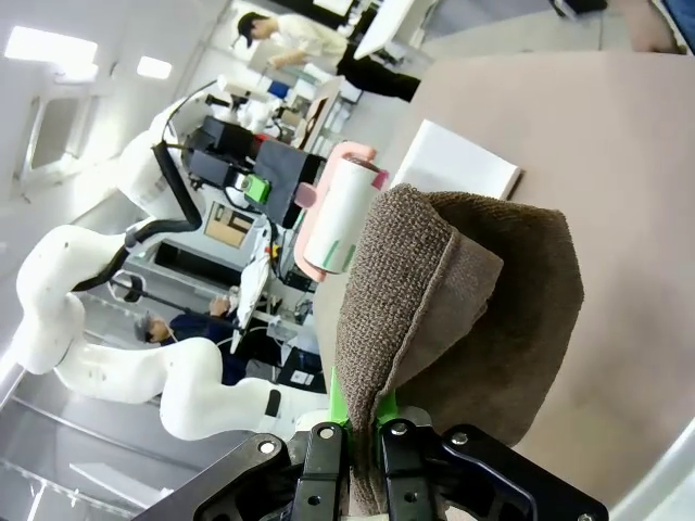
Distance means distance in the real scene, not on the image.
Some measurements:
* **pixel [525, 268] distance from pixel [404, 272]:** 5.6 cm
* **depth to pixel [572, 384]:** 25.2 cm
* **more distant of pixel [404, 272] / pixel [53, 356]:** Pixel [53, 356]
